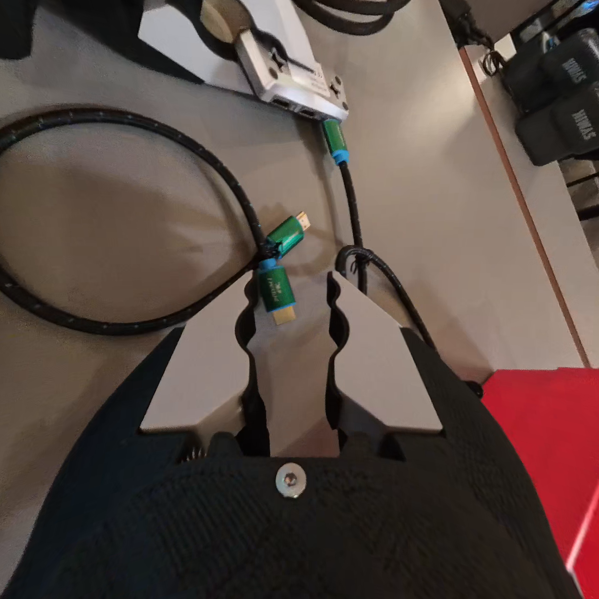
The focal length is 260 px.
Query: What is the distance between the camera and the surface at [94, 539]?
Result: It's 4.3 cm away.
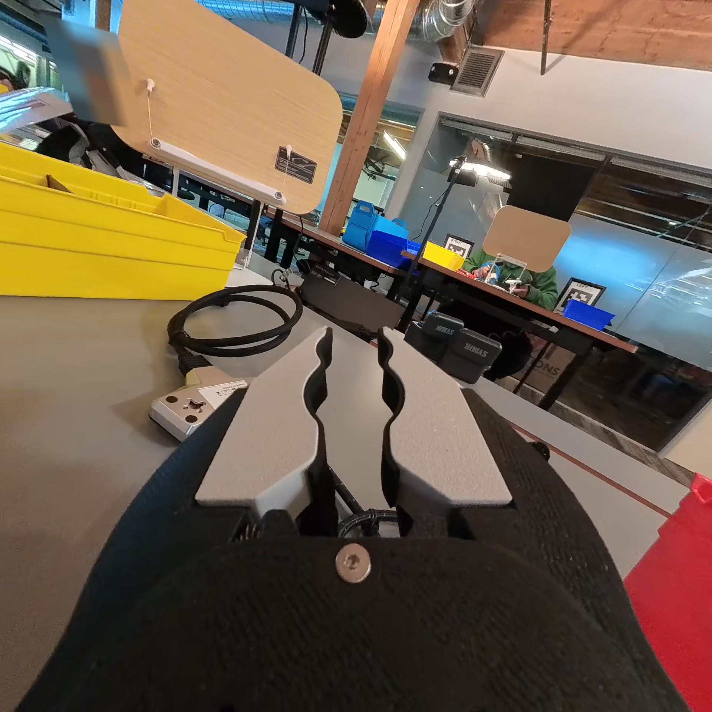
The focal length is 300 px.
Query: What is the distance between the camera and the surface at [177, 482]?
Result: It's 6.7 cm away.
